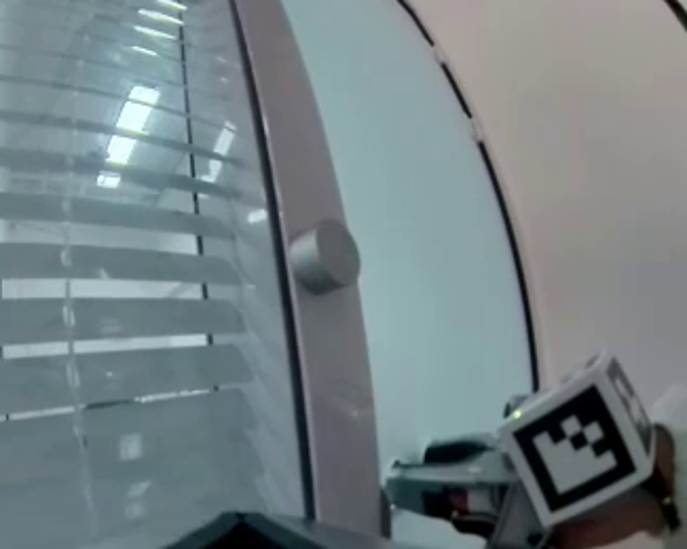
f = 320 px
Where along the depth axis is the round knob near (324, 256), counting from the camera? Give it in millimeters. About 125 mm.
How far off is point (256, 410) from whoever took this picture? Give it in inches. I'd say 4.5 in.
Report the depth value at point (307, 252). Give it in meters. Looks like 0.125 m.
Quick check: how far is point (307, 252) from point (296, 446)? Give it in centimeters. ~7.6 cm
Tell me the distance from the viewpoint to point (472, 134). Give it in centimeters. The camera is 96.2 cm from point (472, 134).
